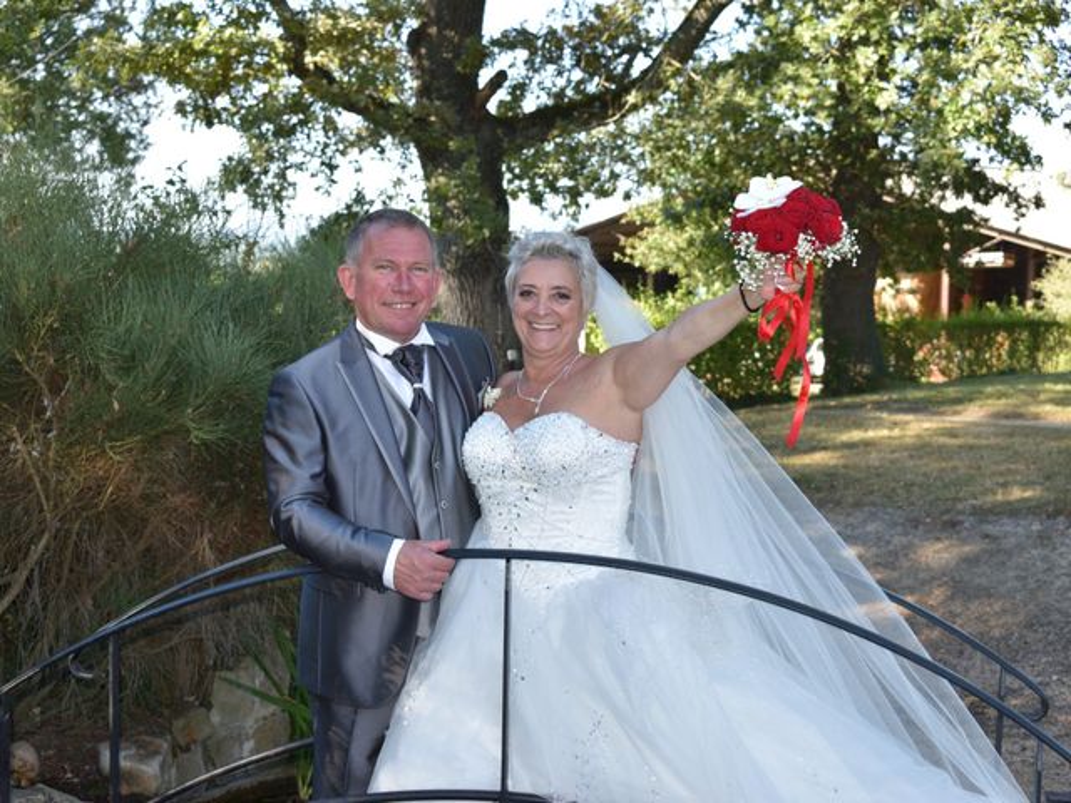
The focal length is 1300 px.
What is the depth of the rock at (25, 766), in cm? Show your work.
Edges: (23, 740), (26, 787)
Actual span ≈ 18.5 cm
Span in the image = √((26 − 23)² + (787 − 740)²) = 47 px
Depth = focal length × actual span / span in the image = 1300 × 18.5 / 47 = 511.7 cm
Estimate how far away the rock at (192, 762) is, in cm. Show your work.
Edges: (200, 745), (175, 785)
Actual span ≈ 20.5 cm
Span in the image = √((200 − 175)² + (785 − 745)²) = 47 px
Depth = focal length × actual span / span in the image = 1300 × 20.5 / 47 = 567.0 cm
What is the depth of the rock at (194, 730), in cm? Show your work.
Edges: (171, 738), (211, 717)
Actual span ≈ 19.7 cm
Span in the image = √((211 − 171)² + (738 − 717)²) = 45 px
Depth = focal length × actual span / span in the image = 1300 × 19.7 / 45 = 569.1 cm
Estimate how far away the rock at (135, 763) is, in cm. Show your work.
Edges: (98, 765), (173, 766)
Actual span ≈ 30.6 cm
Span in the image = √((173 − 98)² + (766 − 765)²) = 75 px
Depth = focal length × actual span / span in the image = 1300 × 30.6 / 75 = 530.4 cm
